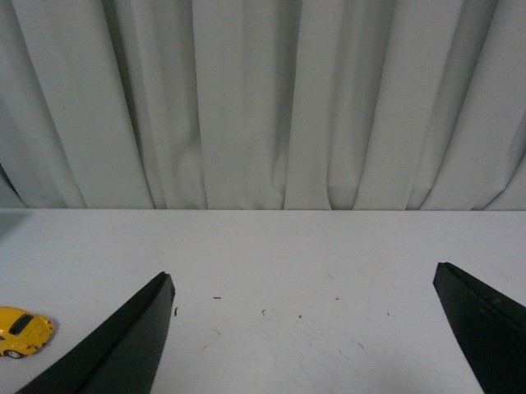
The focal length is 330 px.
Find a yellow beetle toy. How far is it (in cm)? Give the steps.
Pixel: (24, 331)
Endpoints: (27, 311), (27, 355)
Size in the image = 355 - 311 = 44 px
Real size ≈ 4.6 cm
Depth = focal length * real size / size in the image = 330 * 4.6 / 44 = 34.5 cm
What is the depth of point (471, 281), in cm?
8.6
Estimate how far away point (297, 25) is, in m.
0.44
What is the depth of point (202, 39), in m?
0.44
